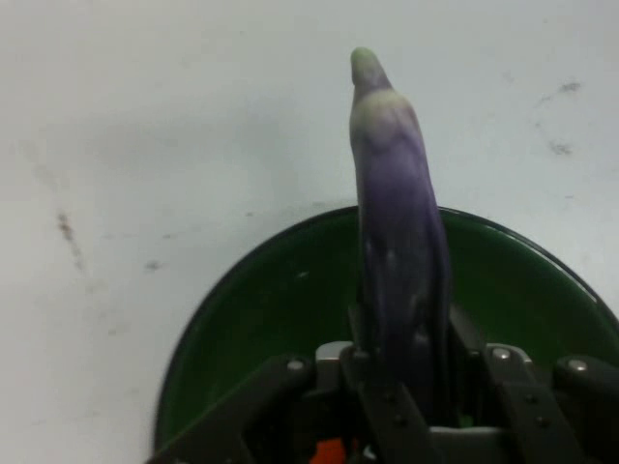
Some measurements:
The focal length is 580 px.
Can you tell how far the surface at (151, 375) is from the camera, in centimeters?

31.1 centimeters.

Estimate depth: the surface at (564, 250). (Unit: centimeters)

30.8 centimeters.

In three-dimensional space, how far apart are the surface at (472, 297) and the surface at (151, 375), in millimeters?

172 millimeters.

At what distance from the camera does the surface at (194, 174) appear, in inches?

13.6 inches.

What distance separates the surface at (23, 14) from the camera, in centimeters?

40.2 centimeters.

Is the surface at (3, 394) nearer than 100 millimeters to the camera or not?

No.

